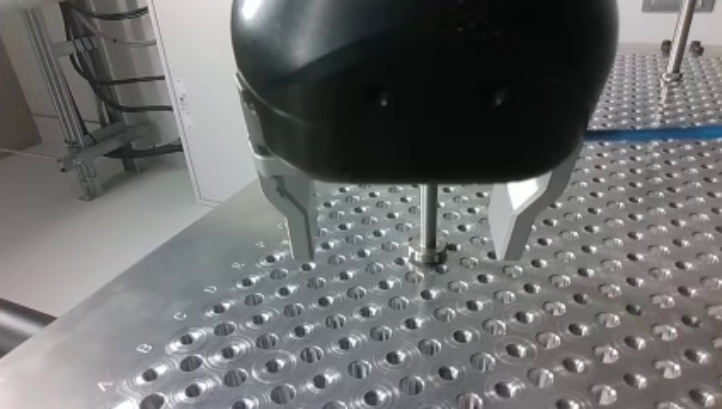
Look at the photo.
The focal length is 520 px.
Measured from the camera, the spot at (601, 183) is 31.0cm away.
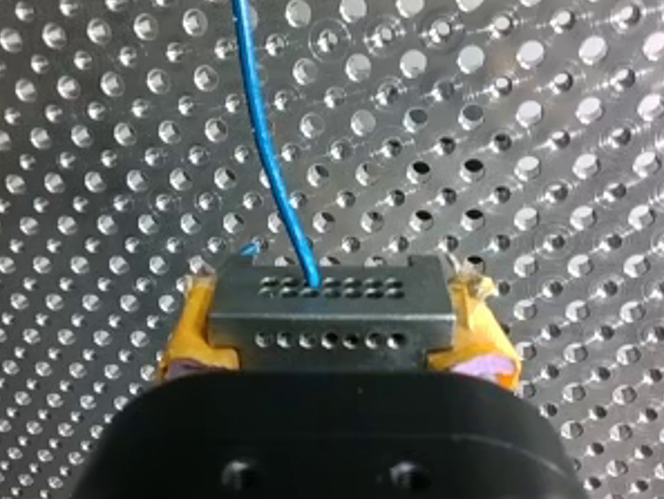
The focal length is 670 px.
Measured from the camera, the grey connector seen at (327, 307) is 12.2cm away.
